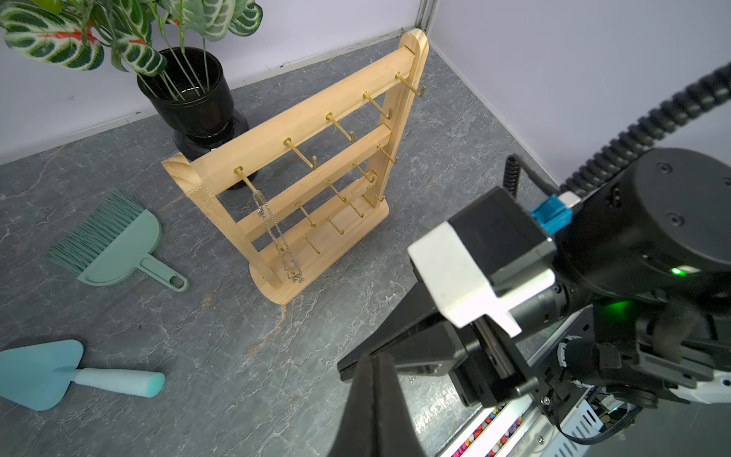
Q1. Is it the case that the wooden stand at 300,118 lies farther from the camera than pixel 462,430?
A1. no

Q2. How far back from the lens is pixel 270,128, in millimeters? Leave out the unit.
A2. 183

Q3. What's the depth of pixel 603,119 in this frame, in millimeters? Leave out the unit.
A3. 491

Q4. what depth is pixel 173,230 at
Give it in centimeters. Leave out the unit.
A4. 41.7

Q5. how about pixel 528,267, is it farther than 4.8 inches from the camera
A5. no

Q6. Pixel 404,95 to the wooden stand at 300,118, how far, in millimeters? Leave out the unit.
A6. 131

